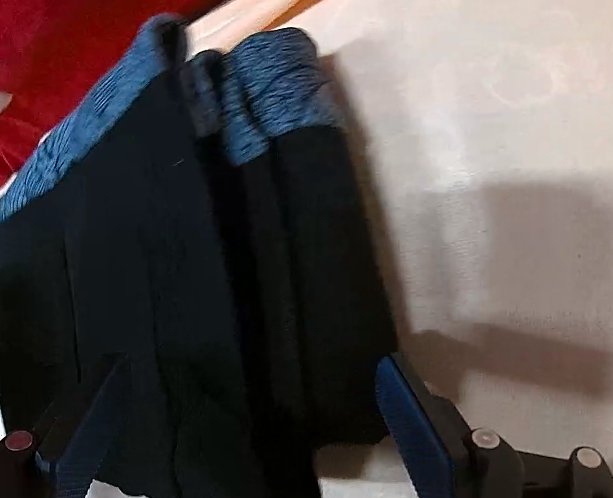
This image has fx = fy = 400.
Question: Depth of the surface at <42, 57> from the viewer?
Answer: 20.5cm.

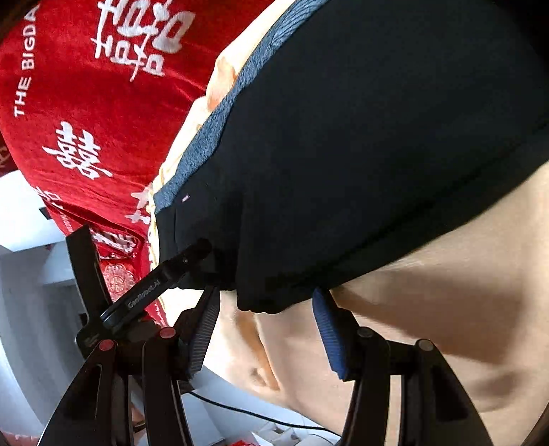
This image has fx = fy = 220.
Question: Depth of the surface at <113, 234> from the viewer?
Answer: 82.1cm.

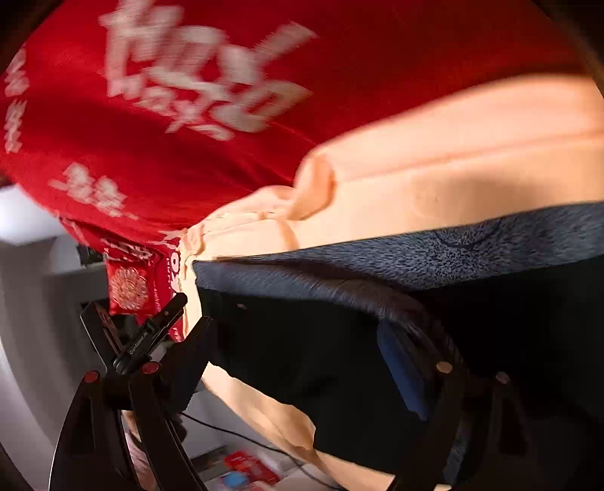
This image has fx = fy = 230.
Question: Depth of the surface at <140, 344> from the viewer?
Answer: 21.4cm.

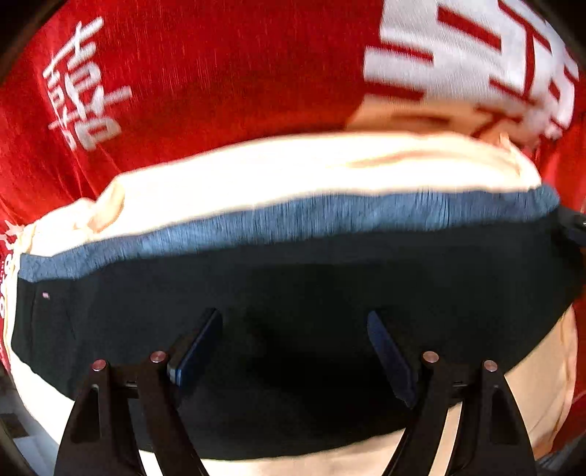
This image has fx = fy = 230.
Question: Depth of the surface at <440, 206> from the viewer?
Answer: 16.1cm.

